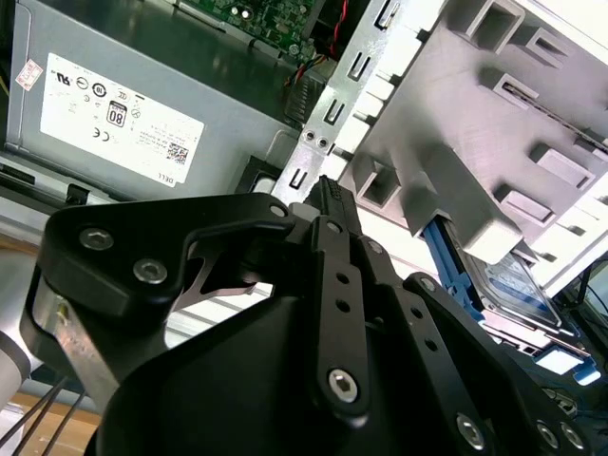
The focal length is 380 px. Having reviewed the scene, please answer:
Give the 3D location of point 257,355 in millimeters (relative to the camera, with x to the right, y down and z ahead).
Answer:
(-8, 25, 71)

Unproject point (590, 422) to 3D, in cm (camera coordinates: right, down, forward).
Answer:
(147.8, 101.1, 191.6)

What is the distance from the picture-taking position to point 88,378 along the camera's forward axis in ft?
0.233

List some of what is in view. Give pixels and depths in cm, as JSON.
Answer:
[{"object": "disk", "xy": [518, 286], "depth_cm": 30.2}]

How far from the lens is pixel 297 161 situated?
0.605ft

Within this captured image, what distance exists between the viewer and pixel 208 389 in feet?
0.198

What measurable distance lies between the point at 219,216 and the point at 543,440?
3.38 inches

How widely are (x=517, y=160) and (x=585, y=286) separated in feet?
3.273

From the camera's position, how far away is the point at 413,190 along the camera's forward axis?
1.220 ft

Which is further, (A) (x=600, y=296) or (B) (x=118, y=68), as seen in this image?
(A) (x=600, y=296)

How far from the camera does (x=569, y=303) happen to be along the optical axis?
43.29 inches

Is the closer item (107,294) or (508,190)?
(107,294)

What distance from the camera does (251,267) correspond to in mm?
110

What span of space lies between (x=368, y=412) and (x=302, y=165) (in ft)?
0.453

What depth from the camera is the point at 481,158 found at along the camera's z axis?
0.351m

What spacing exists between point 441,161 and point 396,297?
26.8 centimetres

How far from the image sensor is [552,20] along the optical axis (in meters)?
0.287

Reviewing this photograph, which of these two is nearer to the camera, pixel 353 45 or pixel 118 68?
pixel 353 45
